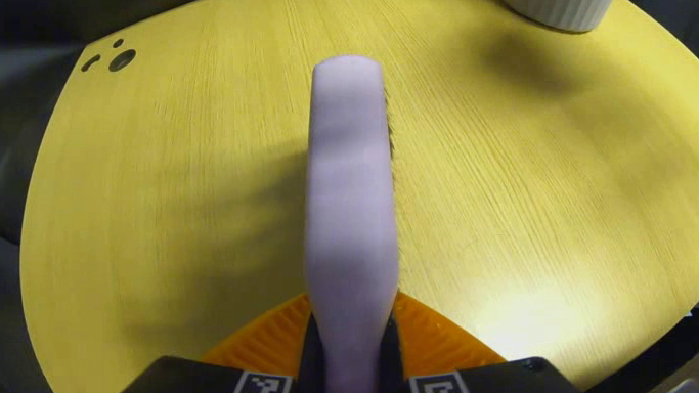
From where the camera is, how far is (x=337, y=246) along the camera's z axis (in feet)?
0.378

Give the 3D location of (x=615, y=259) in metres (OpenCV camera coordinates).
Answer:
(0.230, 0.075, 0.212)

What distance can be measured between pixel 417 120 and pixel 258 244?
18.8 centimetres

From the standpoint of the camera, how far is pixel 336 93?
134 millimetres

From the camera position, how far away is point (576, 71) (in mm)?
299

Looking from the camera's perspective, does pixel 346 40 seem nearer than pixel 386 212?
No

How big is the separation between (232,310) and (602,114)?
0.419 metres

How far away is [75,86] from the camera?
1.242 feet

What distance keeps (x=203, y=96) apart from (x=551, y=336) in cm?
43.3

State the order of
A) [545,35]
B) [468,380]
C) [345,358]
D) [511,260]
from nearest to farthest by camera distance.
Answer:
1. [468,380]
2. [345,358]
3. [511,260]
4. [545,35]

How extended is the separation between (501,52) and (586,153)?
0.168m

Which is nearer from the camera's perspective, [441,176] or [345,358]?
[345,358]

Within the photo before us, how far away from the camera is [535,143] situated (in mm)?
268

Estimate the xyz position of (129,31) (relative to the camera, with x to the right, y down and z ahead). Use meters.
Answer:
(-0.409, -0.322, 0.425)

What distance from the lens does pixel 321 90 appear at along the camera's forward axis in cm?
13.6

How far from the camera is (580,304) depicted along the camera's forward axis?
20.4 cm

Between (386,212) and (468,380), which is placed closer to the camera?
(468,380)

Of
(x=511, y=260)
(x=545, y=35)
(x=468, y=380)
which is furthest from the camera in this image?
(x=545, y=35)

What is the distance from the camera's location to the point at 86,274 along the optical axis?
0.250 m

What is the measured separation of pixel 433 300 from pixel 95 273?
0.314m

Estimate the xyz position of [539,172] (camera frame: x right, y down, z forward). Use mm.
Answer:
(169, -18, 255)

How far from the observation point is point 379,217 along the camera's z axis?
0.393 ft

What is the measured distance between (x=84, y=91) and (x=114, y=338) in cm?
41.8
